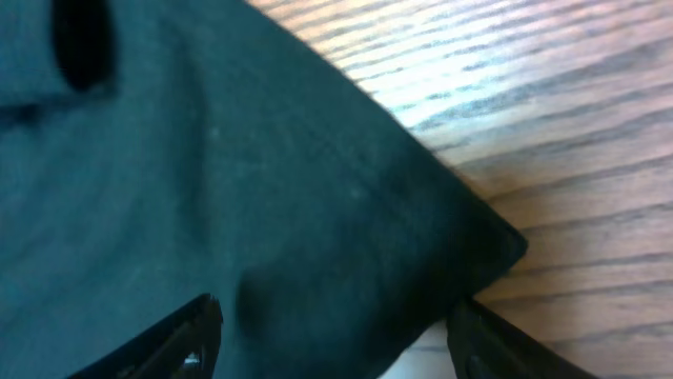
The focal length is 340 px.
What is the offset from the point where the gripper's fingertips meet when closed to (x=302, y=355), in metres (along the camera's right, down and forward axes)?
(-0.010, 0.021, 0.019)

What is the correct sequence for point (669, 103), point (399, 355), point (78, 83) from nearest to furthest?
point (669, 103) → point (399, 355) → point (78, 83)

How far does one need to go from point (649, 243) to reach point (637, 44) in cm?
4.9

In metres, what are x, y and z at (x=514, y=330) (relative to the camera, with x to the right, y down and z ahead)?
(0.037, 0.029, 0.070)

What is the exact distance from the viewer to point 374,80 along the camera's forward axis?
4.06 inches

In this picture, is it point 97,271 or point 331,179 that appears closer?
point 331,179

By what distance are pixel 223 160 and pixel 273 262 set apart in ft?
0.13

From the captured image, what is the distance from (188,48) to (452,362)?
0.13 m

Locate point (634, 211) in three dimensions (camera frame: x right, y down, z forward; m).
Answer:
(0.075, 0.006, 0.084)

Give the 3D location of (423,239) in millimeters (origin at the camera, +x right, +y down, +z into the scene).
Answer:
(26, 15, 100)

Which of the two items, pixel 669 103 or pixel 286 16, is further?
pixel 286 16

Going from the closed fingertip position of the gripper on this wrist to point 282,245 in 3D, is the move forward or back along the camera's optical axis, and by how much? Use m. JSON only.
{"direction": "forward", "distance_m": 0.018}

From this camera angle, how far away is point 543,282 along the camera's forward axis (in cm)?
9.1

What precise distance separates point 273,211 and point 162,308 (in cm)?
6.2

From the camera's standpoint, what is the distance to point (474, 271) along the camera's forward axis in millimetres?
96

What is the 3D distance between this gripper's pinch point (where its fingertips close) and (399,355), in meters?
0.03

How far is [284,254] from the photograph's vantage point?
4.44 inches

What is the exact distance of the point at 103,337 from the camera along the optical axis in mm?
139

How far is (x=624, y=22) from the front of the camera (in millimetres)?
83

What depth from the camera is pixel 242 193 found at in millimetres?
117

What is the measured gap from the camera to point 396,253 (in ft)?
0.33

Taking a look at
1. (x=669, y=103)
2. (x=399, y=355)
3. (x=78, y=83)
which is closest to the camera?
(x=669, y=103)

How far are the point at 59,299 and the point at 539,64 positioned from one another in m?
0.20

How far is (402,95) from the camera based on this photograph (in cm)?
10.1

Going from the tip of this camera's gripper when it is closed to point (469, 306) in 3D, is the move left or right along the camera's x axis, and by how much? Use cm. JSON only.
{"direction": "right", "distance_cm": 3.3}

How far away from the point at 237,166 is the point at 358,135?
4.4cm
